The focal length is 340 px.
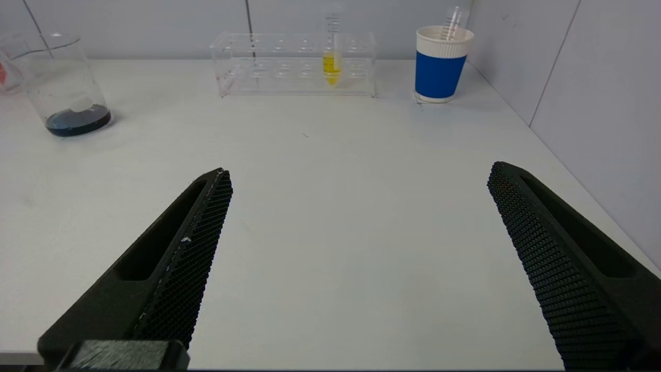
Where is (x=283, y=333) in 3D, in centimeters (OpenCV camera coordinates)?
(-3.1, 9.8, 22.6)

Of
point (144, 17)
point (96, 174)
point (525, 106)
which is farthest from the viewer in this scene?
point (144, 17)

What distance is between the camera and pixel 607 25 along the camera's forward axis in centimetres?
31.5

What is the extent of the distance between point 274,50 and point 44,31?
0.431 meters

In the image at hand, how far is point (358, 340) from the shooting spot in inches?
8.72

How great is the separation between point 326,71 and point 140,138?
10.61 inches

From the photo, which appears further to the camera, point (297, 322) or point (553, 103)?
point (553, 103)

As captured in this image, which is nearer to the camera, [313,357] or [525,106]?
[313,357]

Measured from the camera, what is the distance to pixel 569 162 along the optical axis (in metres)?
0.369

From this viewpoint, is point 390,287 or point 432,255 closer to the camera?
point 390,287

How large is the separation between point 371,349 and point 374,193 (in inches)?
6.24

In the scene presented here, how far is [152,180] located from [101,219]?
63 millimetres

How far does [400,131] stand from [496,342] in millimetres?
280

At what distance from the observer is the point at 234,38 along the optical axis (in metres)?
0.652

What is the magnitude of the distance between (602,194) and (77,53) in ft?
1.912

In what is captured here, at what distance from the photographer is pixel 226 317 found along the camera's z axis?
0.772 feet

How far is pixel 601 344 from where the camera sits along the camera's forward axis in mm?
70

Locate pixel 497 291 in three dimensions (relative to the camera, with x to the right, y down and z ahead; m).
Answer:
(0.124, 0.078, 0.250)

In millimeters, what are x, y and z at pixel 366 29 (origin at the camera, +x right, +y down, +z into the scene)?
(68, -294, 644)

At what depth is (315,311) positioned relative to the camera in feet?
0.782

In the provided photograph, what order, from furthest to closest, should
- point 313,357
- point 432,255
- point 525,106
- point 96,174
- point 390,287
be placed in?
point 525,106, point 96,174, point 432,255, point 390,287, point 313,357

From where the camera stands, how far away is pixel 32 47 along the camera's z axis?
0.414 m

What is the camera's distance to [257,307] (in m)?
0.242
